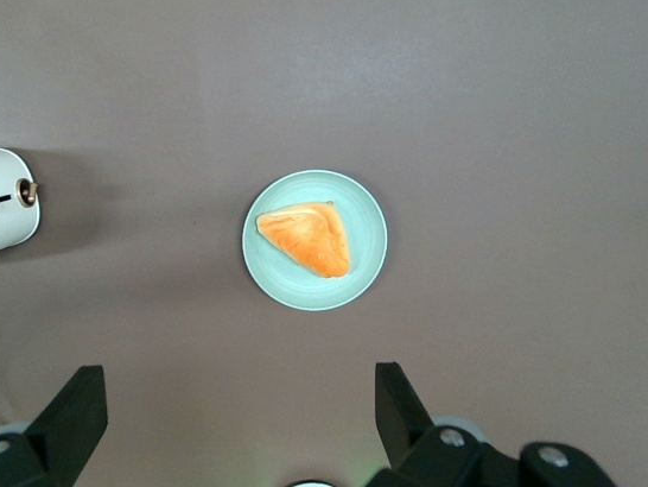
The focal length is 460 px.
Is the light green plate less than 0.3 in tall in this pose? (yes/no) no
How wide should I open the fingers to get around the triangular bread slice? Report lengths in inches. 4
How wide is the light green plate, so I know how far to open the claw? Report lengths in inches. 8
